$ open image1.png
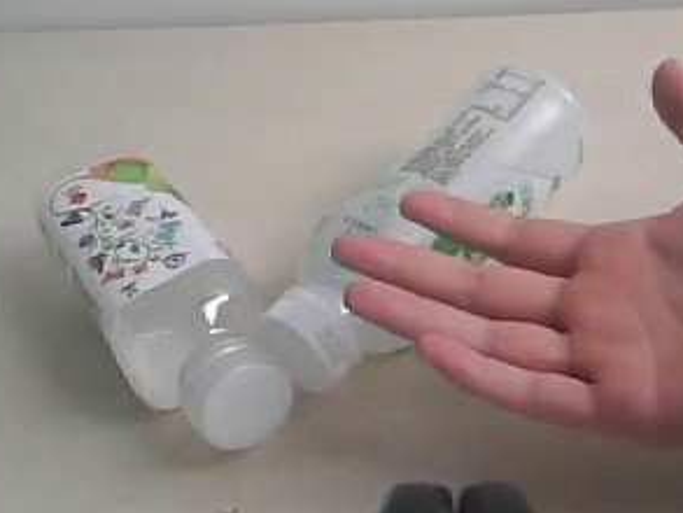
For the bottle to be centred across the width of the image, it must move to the right.
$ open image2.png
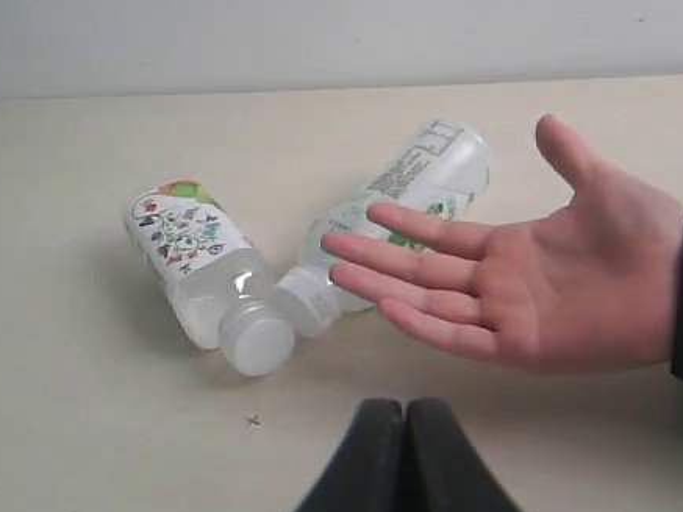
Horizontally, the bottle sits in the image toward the left.
